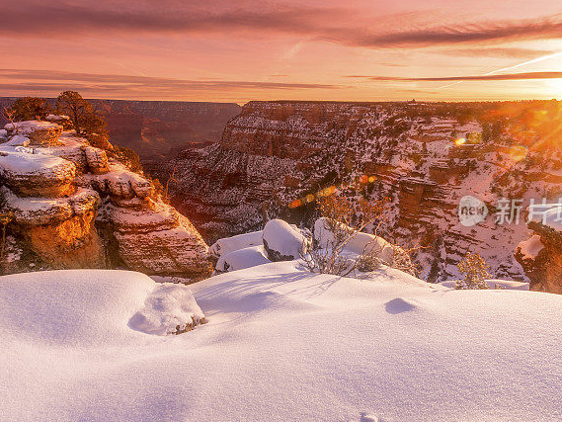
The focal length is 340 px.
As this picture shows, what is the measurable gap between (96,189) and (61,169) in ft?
7.88

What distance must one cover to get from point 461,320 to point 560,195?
28641 millimetres

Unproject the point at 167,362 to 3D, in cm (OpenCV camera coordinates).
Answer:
(-126, 168, 375)

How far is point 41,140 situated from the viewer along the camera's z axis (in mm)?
16340

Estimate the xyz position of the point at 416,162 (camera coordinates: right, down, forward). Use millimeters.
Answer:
(13694, -4903, 34231)

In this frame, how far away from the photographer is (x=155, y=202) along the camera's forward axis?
671 inches

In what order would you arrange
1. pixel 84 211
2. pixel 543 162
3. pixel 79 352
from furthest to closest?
1. pixel 543 162
2. pixel 84 211
3. pixel 79 352

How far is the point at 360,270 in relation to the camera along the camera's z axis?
944cm

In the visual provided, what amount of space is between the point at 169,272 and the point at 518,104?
44610mm

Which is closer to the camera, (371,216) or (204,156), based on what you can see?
(371,216)

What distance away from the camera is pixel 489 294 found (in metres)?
5.36

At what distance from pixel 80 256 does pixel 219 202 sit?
124 ft

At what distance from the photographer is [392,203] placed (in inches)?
1321

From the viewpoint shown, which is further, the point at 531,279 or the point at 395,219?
the point at 395,219

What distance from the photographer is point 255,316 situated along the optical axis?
543 cm

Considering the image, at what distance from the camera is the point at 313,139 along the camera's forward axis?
168 ft

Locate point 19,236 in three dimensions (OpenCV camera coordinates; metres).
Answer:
(-10.40, 1.02, 13.47)

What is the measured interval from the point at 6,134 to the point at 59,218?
8196 mm

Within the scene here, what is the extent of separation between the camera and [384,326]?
14.2ft

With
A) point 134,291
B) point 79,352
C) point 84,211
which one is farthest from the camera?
point 84,211

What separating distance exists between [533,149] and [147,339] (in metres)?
35.7

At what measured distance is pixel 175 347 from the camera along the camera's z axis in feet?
14.4
